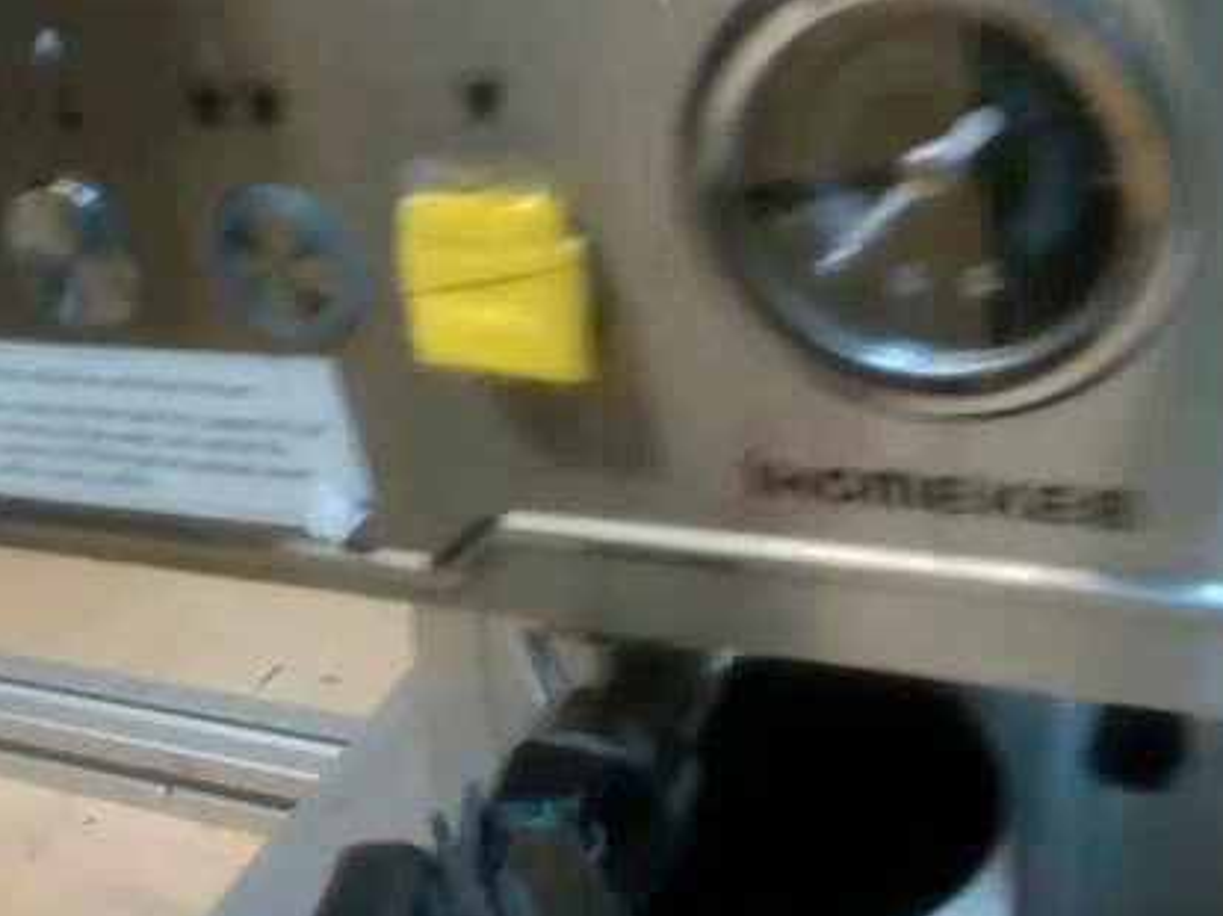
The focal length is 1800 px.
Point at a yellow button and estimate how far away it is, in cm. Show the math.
Location: (494, 264)
Edge pixels: (493, 194), (497, 374)
Span in pixels = sqrt((497 - 493)^2 + (374 - 194)^2) = 180 px
Physical span: about 1.8 cm
Depth = focal length * physical span / span in pixels = 1800 * 1.8 / 180 = 18.0 cm
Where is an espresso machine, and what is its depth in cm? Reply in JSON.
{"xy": [595, 252], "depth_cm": 17.9}
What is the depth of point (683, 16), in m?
0.16
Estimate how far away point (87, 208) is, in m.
0.21
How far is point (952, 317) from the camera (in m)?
0.17
